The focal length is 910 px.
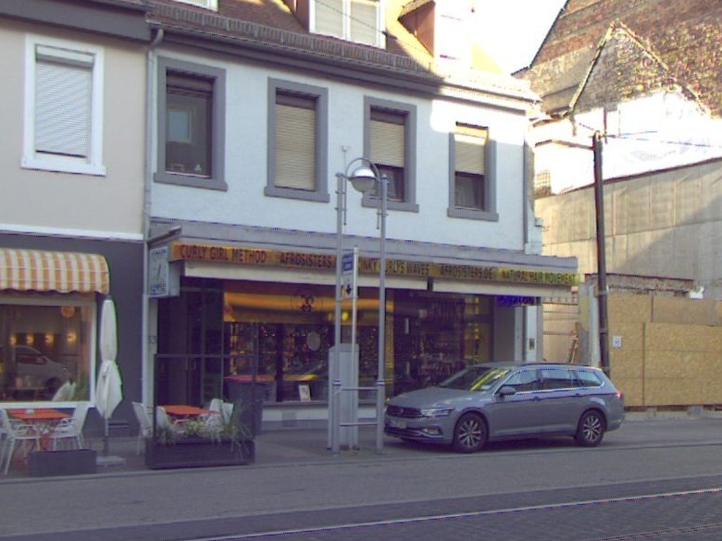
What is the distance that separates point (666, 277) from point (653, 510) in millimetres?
17238

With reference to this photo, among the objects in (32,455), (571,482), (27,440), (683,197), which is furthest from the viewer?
(683,197)

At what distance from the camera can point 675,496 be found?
908 cm

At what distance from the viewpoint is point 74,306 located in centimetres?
1659

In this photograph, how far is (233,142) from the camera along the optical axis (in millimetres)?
17707

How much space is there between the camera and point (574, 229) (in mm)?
31401

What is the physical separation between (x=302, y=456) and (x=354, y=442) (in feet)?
6.29

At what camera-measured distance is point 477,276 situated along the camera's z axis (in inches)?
737

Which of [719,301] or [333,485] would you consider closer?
[333,485]

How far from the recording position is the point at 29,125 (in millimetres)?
15646

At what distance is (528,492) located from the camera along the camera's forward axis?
9.09 metres

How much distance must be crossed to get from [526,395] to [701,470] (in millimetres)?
4937

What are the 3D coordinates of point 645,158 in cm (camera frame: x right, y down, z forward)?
(882, -332, 2910)

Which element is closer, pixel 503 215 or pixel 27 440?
pixel 27 440

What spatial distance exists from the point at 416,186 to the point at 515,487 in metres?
11.4

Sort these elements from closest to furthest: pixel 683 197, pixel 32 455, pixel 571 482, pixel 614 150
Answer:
pixel 571 482 < pixel 32 455 < pixel 683 197 < pixel 614 150

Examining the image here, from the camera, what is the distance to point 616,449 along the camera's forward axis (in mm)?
14885

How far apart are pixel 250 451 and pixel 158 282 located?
4.20m

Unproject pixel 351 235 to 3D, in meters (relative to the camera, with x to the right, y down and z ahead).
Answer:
(-0.19, -0.62, 17.00)

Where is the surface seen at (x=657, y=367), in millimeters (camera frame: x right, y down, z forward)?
(7686, 2440, 23948)

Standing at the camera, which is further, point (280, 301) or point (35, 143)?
point (280, 301)

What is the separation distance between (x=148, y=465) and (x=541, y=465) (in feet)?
17.3

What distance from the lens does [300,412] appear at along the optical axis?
18202 mm
